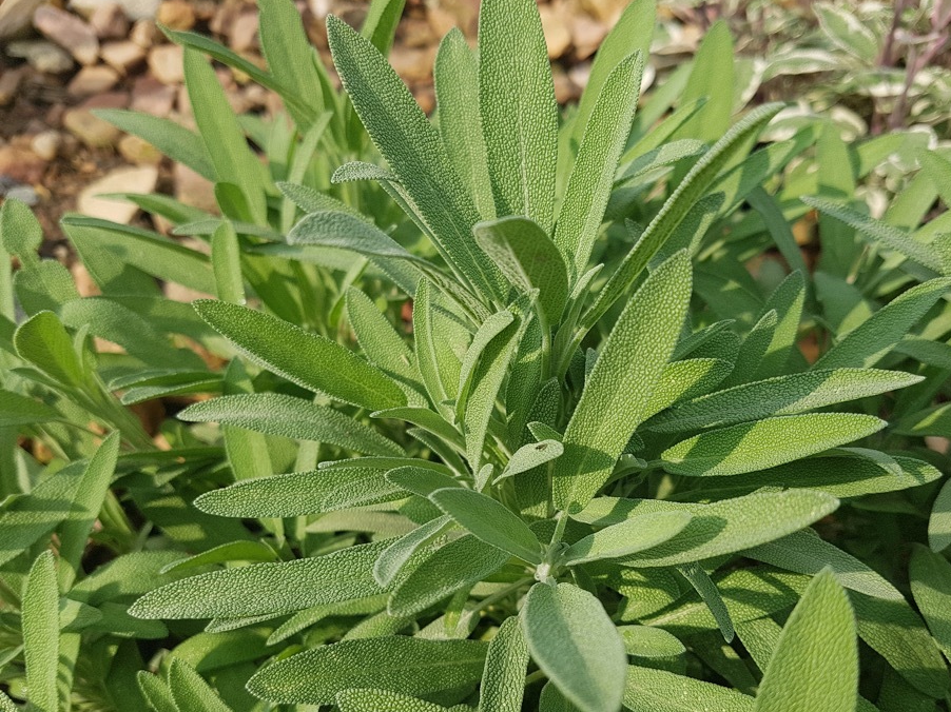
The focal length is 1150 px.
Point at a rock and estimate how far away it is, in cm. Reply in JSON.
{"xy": [117, 184], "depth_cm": 56.6}
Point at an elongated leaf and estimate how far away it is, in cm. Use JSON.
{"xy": [412, 154], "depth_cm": 27.8}
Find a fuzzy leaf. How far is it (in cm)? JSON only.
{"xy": [577, 647], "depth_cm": 22.1}
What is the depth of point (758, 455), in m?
0.27
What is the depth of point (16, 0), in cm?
58.8
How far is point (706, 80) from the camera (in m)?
0.40
